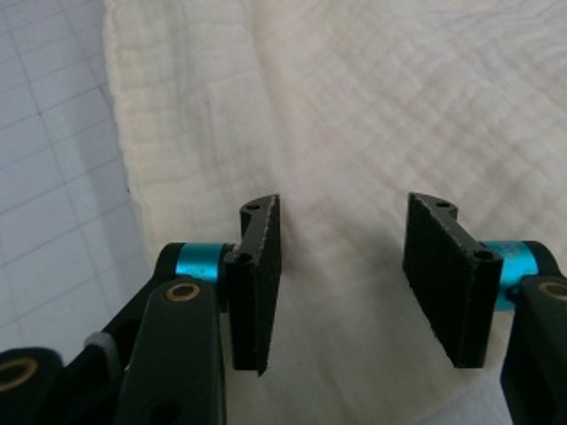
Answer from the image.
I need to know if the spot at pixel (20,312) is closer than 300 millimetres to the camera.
Yes.
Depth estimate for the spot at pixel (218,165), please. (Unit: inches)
6.3 inches.
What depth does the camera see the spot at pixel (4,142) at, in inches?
7.8 inches.
